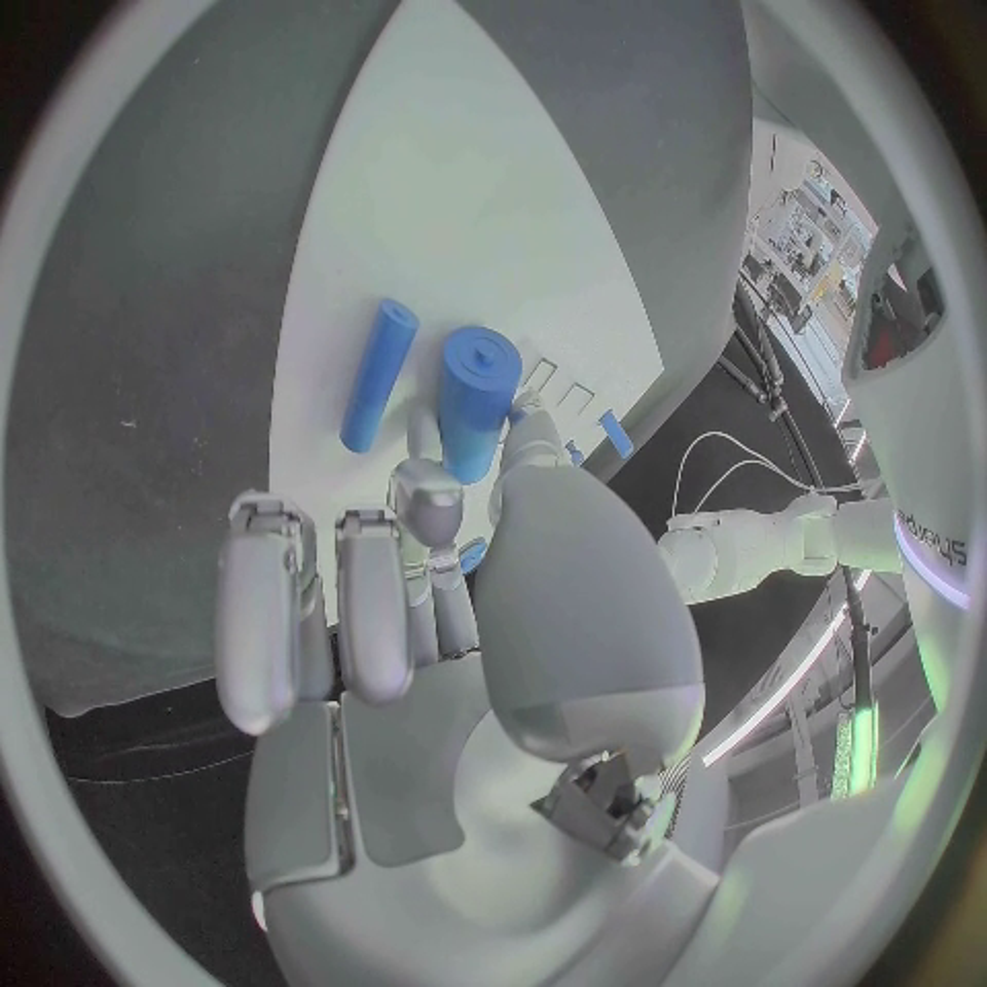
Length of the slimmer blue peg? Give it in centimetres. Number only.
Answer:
5.0
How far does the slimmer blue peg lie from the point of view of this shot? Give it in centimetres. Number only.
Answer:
8.8
